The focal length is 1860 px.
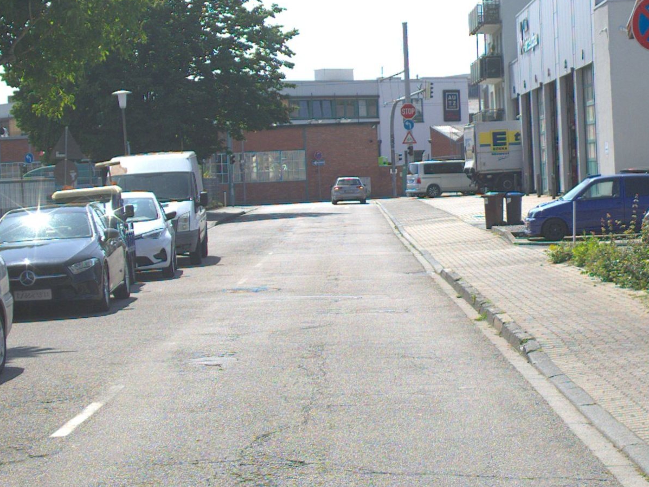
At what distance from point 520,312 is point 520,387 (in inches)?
219

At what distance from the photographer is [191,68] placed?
79240mm

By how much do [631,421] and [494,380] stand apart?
2706 mm

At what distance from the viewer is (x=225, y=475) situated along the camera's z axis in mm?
9802

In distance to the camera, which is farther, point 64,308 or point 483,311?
point 64,308

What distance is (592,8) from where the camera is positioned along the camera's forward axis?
217 feet

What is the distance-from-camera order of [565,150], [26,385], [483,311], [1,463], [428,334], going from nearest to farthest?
[1,463] → [26,385] → [428,334] → [483,311] → [565,150]

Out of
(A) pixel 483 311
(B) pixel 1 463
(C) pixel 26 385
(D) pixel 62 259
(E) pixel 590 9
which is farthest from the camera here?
(E) pixel 590 9

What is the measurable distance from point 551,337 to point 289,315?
545 centimetres

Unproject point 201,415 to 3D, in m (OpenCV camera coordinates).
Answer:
(-0.82, 1.13, 12.36)

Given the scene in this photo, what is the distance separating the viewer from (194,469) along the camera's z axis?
10.2 meters

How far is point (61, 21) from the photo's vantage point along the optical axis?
44.2 metres

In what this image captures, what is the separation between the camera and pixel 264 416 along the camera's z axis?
12208mm

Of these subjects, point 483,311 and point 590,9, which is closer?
point 483,311

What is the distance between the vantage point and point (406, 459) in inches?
407

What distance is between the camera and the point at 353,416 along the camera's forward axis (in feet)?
40.0

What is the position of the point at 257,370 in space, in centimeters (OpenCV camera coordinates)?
(-55, 103, 1517)

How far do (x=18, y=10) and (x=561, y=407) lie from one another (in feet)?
107

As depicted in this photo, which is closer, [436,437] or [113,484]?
[113,484]

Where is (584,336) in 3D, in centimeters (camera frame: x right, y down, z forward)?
(231, 82, 1648)

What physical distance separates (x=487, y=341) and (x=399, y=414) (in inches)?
205

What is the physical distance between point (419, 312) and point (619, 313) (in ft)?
10.7

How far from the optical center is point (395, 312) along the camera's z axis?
2134 cm
